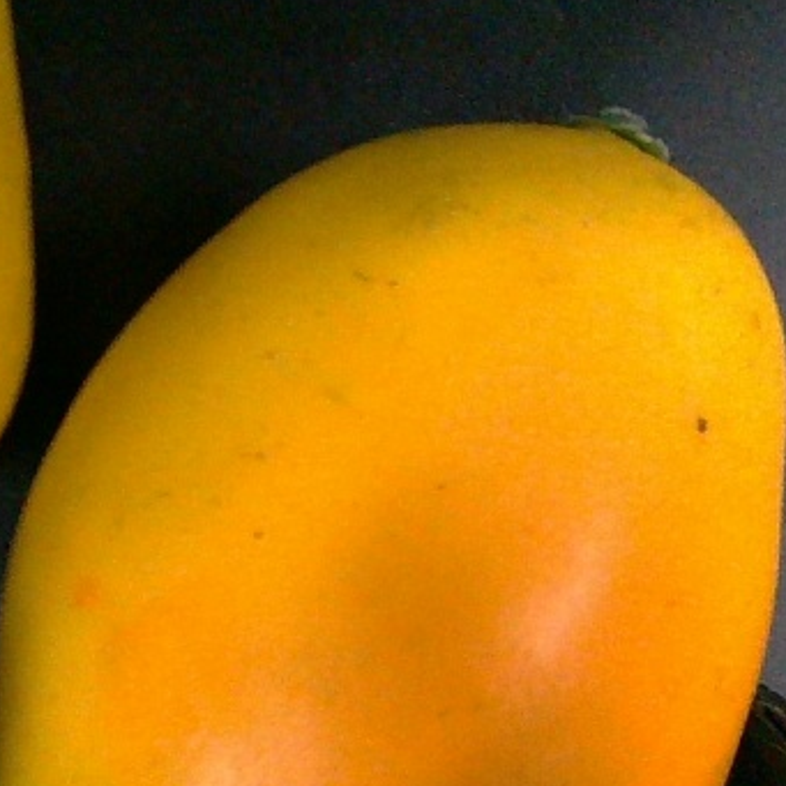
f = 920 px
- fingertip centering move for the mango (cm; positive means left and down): -0.1, -3.4
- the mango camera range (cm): 5.9
